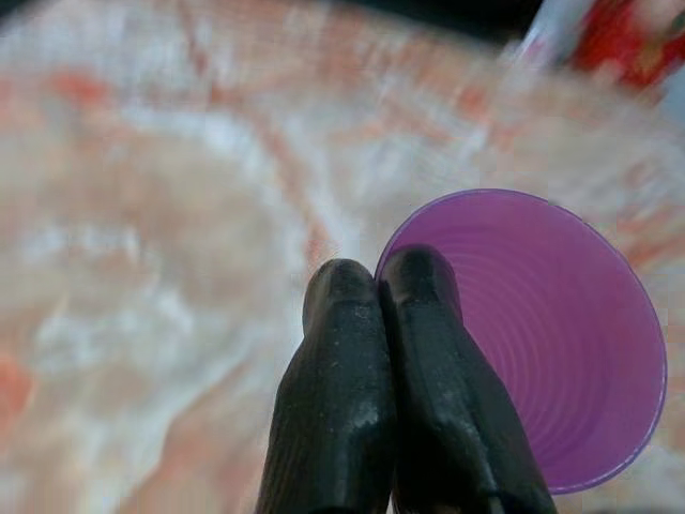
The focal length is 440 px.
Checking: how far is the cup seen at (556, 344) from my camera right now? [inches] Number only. 5.0
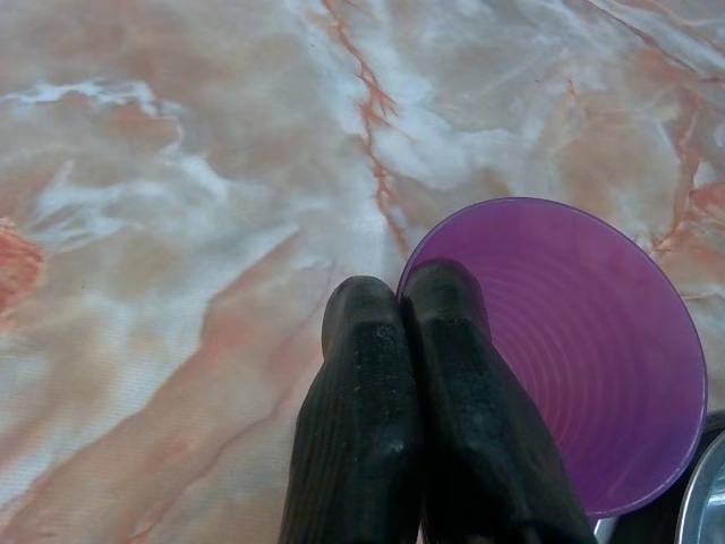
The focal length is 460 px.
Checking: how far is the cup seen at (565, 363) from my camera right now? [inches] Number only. 5.4
